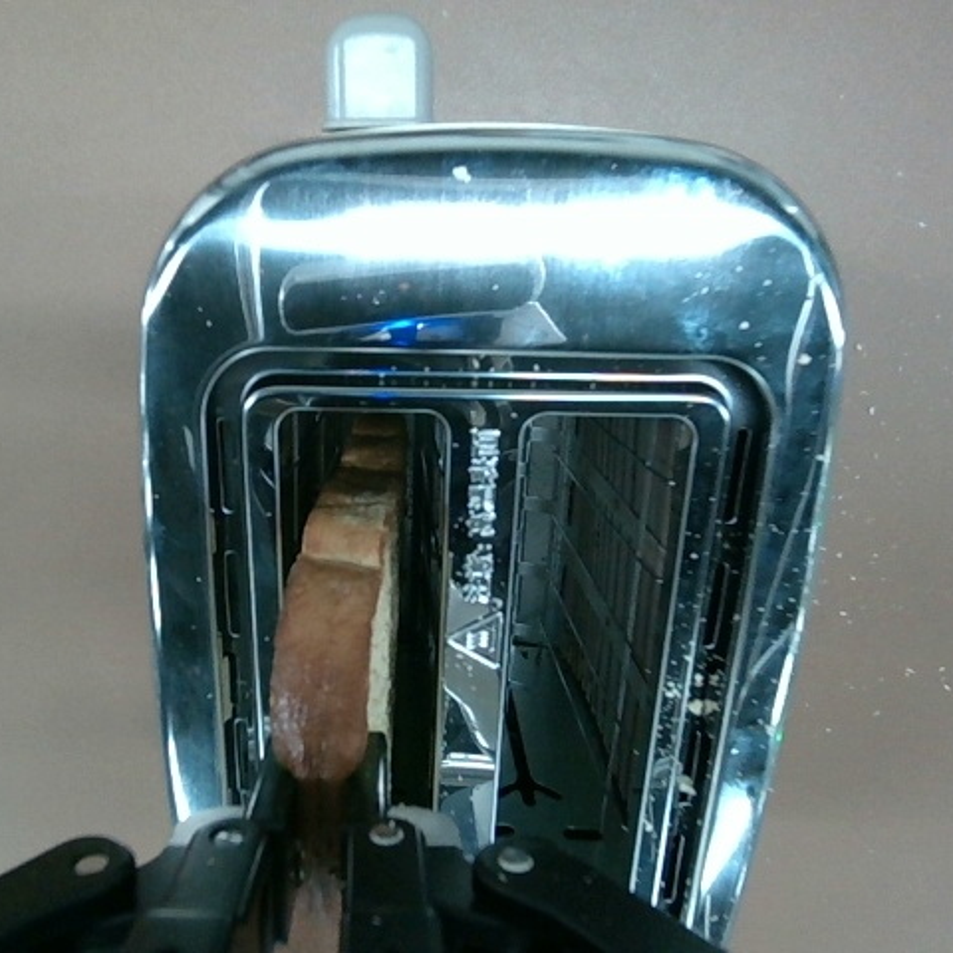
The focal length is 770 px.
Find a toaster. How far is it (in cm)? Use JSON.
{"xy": [590, 316], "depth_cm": 15.1}
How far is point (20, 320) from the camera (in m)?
0.339
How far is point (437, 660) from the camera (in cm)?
18.0
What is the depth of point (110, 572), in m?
0.374
